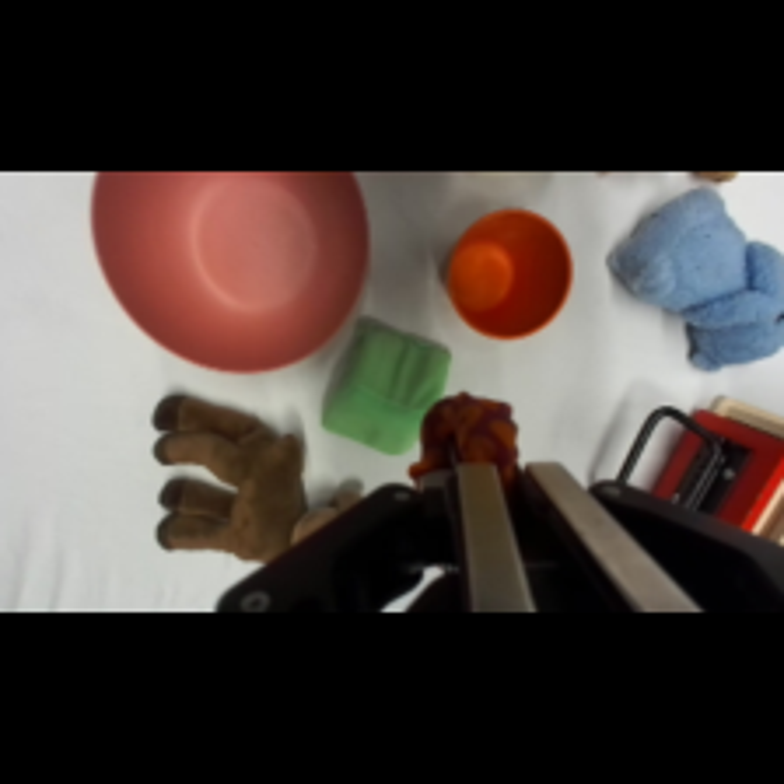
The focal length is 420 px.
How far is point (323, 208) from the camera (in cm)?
31.7
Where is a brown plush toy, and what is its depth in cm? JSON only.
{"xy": [229, 481], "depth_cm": 32.3}
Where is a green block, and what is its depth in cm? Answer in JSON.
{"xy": [386, 386], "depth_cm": 32.1}
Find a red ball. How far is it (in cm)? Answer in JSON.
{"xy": [463, 425], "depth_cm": 13.8}
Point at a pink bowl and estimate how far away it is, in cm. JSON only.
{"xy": [229, 264], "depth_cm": 33.1}
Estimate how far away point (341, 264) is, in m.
0.32
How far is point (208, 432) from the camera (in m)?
0.34
